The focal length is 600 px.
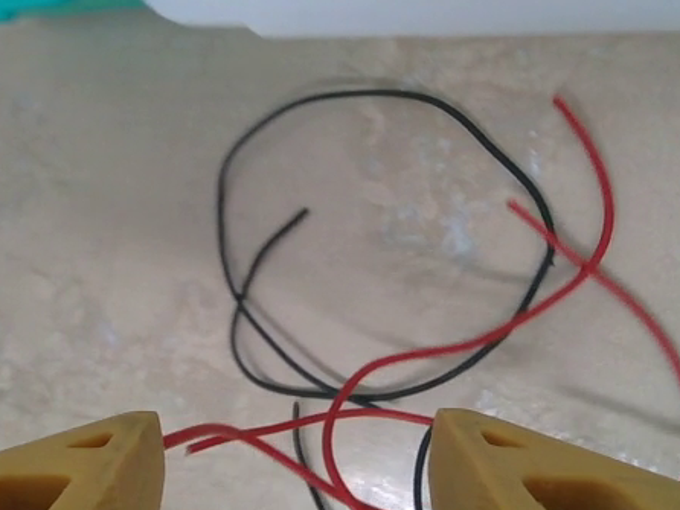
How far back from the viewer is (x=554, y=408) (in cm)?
23.9

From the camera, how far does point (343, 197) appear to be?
280 millimetres

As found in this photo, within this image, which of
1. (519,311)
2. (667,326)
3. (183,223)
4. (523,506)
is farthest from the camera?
(183,223)

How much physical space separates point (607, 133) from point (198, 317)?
215mm

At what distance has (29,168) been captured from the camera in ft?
1.294

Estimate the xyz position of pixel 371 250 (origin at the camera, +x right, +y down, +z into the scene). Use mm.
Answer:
(14, -2, 274)

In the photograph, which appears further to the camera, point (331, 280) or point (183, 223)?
point (183, 223)

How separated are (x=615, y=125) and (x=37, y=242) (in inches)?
13.79

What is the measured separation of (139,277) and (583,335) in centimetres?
23.7

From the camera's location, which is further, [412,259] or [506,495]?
[412,259]

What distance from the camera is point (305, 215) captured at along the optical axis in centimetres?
29.0

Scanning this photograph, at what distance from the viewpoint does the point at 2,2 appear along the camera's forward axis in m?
0.227

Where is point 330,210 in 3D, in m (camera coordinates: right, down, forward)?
(-0.005, -0.021, 0.284)

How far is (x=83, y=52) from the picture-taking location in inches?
14.43

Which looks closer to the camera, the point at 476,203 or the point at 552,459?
the point at 552,459

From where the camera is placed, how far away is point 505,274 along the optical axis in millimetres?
246

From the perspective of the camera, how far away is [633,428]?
0.744ft

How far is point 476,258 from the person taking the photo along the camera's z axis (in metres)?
0.252

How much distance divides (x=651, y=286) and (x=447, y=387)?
0.087 m

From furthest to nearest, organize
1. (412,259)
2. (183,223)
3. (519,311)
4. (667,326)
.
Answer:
(183,223), (412,259), (519,311), (667,326)

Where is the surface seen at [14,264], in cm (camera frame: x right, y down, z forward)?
(-22.8, 0.7, 40.4)

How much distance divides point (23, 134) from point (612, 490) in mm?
425

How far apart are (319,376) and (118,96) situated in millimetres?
208
